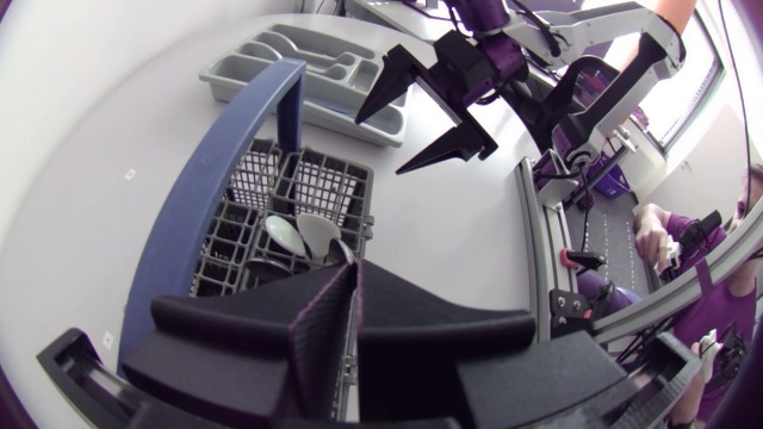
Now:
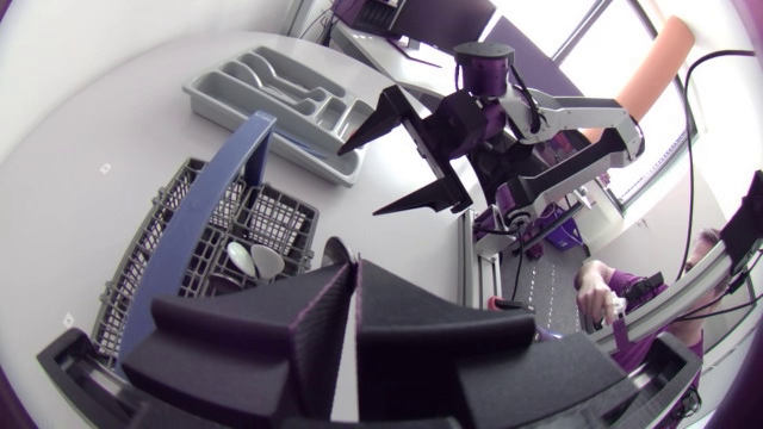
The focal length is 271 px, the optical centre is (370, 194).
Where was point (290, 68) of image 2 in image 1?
[311, 40]
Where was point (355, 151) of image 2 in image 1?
[397, 110]
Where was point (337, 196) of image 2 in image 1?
[388, 157]
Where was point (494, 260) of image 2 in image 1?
[558, 209]
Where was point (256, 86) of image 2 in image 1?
[279, 62]
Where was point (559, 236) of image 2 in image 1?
[607, 184]
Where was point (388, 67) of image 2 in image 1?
[411, 27]
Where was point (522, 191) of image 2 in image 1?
[575, 129]
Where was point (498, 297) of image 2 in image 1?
[569, 248]
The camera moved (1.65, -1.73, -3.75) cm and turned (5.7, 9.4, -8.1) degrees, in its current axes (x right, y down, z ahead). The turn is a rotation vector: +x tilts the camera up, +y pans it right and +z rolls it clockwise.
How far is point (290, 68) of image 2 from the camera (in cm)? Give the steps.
Same point in image 1: (311, 40)
Lens distortion: too large to triangulate
Depth ≈ 58.7 cm
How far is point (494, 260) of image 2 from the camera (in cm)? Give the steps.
Same point in image 1: (558, 209)
Lens distortion: too large to triangulate
Depth ≈ 47.7 cm
